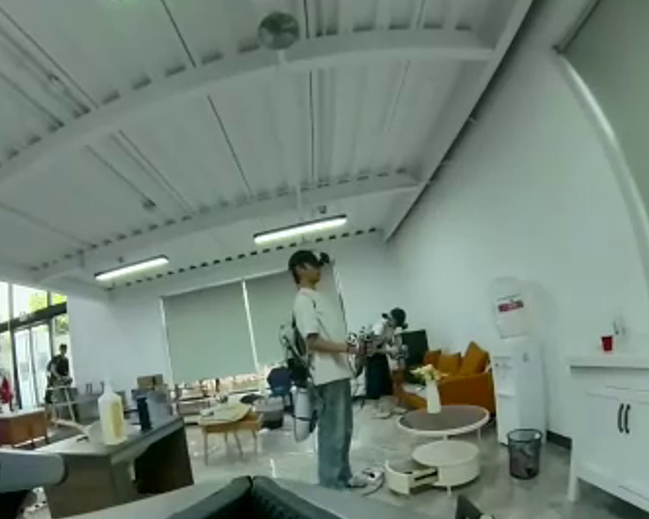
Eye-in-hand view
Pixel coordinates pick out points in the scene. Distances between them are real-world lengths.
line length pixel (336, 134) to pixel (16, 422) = 480 centimetres
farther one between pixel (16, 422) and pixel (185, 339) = pixel (185, 339)
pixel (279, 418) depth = 347 centimetres
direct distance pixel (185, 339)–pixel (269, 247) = 206 centimetres
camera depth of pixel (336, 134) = 281 centimetres
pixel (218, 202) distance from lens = 339 centimetres
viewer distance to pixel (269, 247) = 491 centimetres
